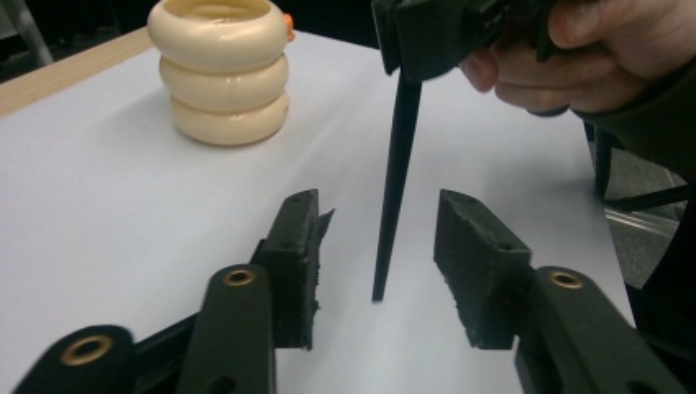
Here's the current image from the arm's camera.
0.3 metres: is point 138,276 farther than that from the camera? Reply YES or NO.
NO.
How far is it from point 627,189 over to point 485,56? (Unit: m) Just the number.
1.436
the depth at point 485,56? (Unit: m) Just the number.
0.162
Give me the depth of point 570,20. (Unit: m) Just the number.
0.121
